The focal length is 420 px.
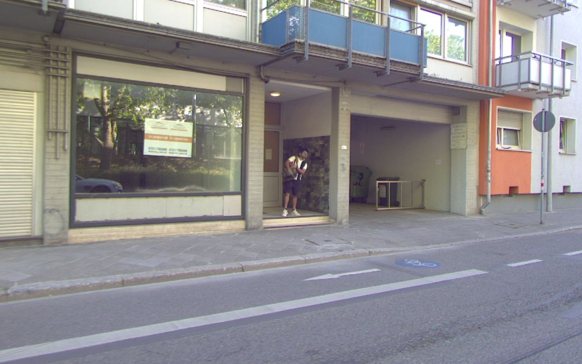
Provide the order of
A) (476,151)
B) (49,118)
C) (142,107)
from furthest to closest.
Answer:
1. (476,151)
2. (142,107)
3. (49,118)

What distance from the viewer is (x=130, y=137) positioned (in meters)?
18.4

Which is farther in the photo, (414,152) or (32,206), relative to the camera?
(414,152)

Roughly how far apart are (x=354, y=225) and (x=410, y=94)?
4.16 m

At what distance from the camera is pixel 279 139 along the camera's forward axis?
495 inches

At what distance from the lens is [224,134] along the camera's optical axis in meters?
9.86

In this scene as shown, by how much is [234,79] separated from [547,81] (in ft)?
34.6

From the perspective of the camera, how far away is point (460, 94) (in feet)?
42.5

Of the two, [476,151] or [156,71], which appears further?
[476,151]

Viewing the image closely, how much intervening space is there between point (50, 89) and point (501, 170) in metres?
13.6

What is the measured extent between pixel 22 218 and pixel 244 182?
14.2 feet

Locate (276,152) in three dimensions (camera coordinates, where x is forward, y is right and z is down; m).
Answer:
(12.61, -0.45, -0.87)

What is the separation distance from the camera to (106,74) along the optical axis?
7.54m

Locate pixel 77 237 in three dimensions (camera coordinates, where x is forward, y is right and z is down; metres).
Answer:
(7.36, -3.87, 0.98)

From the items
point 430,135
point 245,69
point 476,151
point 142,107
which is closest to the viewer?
point 245,69

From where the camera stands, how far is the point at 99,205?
24.9ft

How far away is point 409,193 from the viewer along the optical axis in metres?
15.5

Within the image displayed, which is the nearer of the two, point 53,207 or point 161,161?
point 53,207

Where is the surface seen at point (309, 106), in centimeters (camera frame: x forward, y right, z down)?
(1149, 49, -202)

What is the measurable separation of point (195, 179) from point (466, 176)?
851cm

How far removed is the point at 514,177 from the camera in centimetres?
1498

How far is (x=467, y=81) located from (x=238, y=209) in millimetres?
7477

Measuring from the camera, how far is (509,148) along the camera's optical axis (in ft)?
48.2
